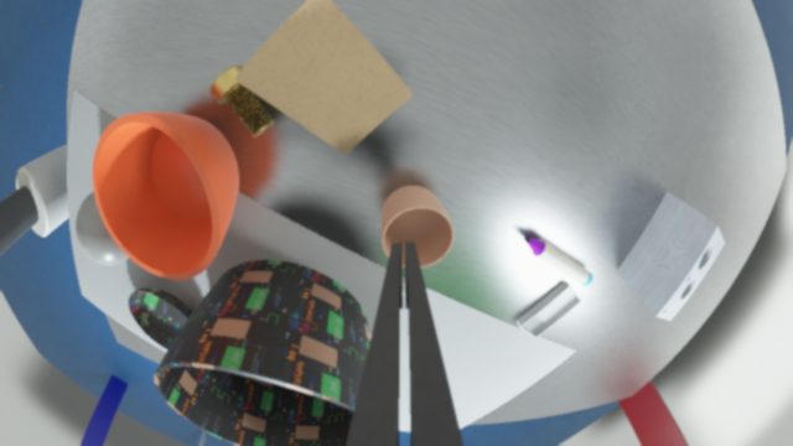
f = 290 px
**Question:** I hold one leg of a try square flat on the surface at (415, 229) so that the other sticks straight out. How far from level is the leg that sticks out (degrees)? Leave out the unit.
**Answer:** 90

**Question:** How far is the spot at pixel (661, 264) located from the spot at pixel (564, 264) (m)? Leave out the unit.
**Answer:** 0.12

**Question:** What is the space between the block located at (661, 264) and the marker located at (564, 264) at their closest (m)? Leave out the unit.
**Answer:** 0.05

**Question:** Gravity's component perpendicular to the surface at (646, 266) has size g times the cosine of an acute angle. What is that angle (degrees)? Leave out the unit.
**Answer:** 90

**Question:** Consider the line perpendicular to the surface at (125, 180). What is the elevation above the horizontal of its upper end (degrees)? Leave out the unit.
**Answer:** 13

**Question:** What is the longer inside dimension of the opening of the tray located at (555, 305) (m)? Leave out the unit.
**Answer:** 0.06

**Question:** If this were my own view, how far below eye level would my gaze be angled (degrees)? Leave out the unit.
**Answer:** 61

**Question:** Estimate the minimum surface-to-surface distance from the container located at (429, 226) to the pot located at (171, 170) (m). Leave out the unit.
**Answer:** 0.09

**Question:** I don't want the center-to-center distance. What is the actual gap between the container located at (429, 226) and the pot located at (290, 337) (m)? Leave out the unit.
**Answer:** 0.06

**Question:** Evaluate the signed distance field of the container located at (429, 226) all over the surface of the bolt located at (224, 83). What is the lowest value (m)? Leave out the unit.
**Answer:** 0.09

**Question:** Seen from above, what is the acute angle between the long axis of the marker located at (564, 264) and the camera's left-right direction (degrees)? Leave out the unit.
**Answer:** 31

